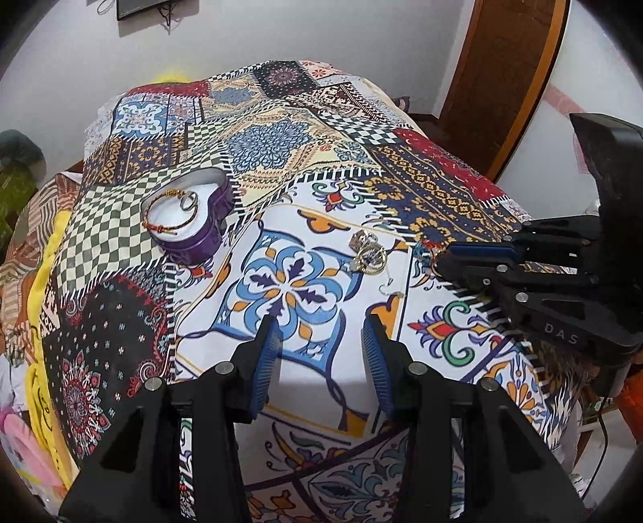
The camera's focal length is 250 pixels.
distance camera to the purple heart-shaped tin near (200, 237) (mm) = 188
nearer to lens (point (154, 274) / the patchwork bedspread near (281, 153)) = point (154, 274)
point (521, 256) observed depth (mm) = 121
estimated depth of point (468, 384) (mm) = 67
